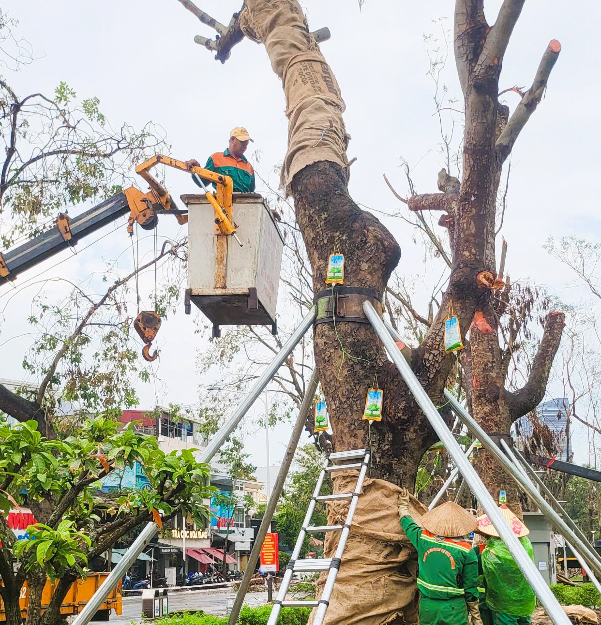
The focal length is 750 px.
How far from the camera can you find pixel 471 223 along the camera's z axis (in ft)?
20.4

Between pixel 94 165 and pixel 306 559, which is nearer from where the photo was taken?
pixel 306 559

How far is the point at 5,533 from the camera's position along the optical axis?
3811 mm

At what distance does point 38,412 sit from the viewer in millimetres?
11988

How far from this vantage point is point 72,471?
3.69 meters

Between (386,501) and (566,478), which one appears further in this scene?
(566,478)

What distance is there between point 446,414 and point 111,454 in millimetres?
4419

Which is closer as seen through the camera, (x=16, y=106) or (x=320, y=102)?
(x=320, y=102)

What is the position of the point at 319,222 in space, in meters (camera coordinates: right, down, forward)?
(0.16, -0.74, 6.26)

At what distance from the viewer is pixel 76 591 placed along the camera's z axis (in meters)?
11.2

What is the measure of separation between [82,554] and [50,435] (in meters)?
10.6

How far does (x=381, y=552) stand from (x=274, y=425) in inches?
566

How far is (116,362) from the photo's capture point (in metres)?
12.6

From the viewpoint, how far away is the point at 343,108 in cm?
700

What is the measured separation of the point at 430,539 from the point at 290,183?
328cm

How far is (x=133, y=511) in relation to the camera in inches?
156

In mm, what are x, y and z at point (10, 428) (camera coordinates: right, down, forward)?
(-1440, 580, 3782)

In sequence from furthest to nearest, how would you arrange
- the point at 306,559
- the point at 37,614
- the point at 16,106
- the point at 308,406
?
the point at 16,106 → the point at 308,406 → the point at 306,559 → the point at 37,614

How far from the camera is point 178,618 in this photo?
988 cm

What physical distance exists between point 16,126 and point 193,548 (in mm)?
35521

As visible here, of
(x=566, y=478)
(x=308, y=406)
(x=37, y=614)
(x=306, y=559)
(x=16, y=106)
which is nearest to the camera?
(x=37, y=614)

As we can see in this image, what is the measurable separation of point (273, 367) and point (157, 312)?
725cm

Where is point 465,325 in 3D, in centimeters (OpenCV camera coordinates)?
(128, 10, 575)
